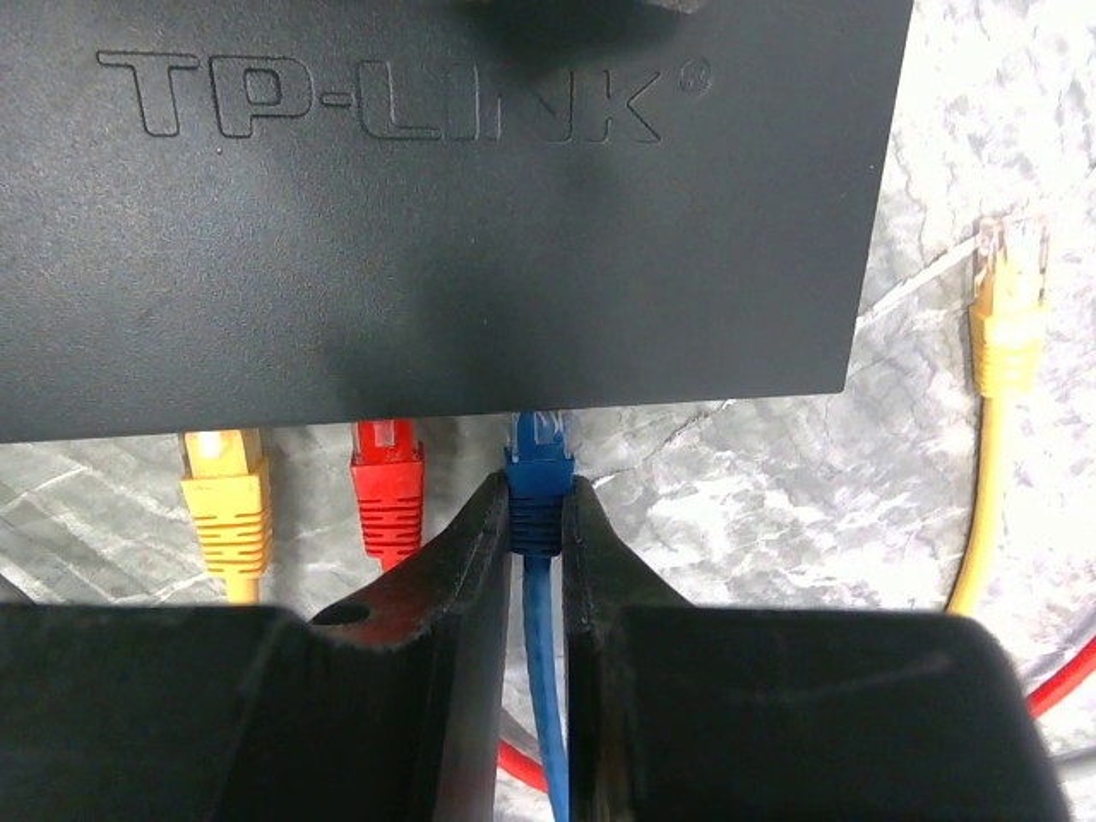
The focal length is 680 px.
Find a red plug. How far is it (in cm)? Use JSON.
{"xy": [387, 480], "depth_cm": 13.0}
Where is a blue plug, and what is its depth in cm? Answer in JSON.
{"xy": [540, 471], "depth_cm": 13.4}
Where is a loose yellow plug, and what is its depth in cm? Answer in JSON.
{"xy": [1007, 283], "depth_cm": 15.1}
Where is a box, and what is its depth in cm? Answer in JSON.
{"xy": [428, 223], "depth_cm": 10.2}
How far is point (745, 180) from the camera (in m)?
0.109
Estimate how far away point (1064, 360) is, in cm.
17.0
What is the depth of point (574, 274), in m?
0.110
